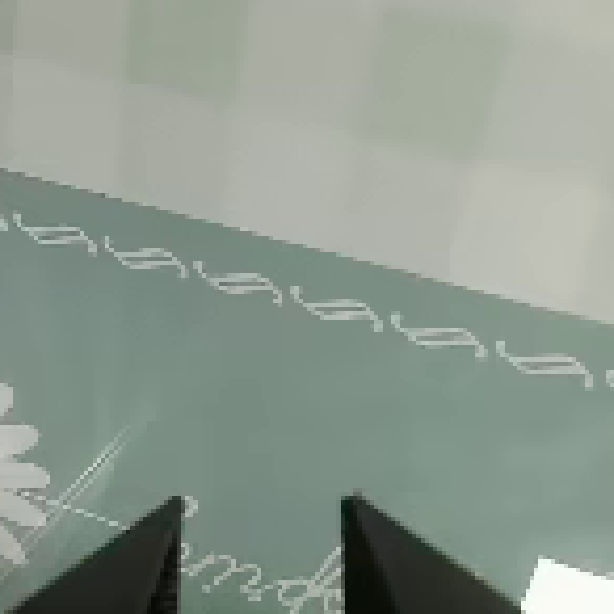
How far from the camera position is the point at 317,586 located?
0.37 metres

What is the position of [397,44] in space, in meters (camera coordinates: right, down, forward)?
(0.027, -0.079, 0.294)

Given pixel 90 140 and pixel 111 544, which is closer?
pixel 111 544

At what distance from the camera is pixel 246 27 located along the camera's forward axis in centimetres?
30.3

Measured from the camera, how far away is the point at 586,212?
0.978 feet

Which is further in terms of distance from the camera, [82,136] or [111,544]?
[82,136]

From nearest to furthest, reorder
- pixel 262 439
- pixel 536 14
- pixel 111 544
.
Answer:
pixel 111 544
pixel 536 14
pixel 262 439

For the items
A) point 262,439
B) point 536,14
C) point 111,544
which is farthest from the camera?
point 262,439

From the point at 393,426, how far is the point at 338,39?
0.13m

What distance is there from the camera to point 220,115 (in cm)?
31.6

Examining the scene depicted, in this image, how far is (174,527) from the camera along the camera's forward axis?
0.576 ft

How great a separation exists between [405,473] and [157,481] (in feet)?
0.32

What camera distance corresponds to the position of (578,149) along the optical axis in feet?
0.96

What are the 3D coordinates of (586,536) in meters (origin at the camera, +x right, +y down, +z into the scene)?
(0.096, 0.079, 0.334)

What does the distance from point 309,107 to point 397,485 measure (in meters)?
0.14

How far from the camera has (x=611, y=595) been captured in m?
0.34

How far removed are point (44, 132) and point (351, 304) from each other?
0.401ft

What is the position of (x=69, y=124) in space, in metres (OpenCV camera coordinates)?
(-0.082, -0.063, 0.330)

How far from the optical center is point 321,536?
36.0cm

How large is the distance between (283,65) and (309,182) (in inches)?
1.50

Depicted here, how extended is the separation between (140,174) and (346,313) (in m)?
0.09

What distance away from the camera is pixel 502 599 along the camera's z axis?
14.6 cm
